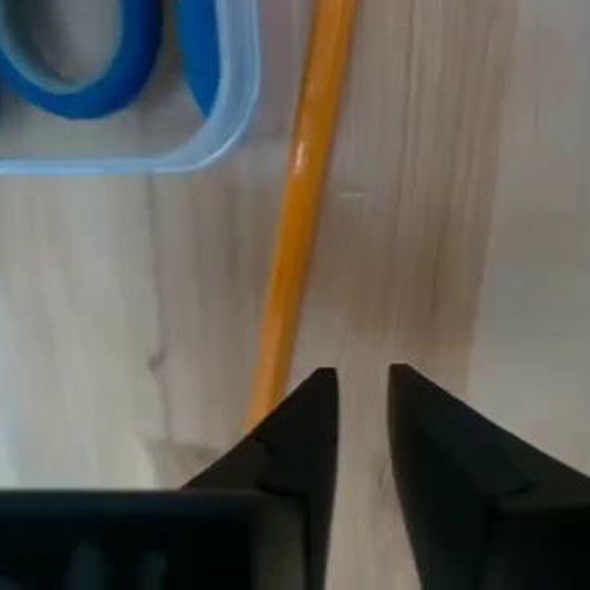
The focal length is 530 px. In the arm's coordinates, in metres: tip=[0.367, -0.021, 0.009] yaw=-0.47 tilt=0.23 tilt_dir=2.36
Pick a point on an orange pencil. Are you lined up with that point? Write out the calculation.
Orange pencil: at (300, 197)
Going straight down, the gripper lands at: (375, 362)
Error right in the picture ~ -0.017 m
Error up in the picture ~ 0.038 m
Picture right, in the arm's axes = (cos(yaw), sin(yaw)) = (cos(-0.47), sin(-0.47)) = (0.892, -0.453)
Picture up, in the arm's axes = (-sin(yaw), cos(yaw)) = (0.453, 0.892)
Move = error right * picture right + error up * picture up = -0.017 * (0.892, -0.453) + 0.038 * (0.453, 0.892) = (0.002, 0.042) m
New position = tip + move = (0.367, -0.021) + (0.002, 0.042) = (0.369, 0.021) m
Length of the move = sqrt(0.002**2 + 0.042**2) = 0.042 m
Lined up (within 0.02 m)? 0.042 >= 0.02, so no
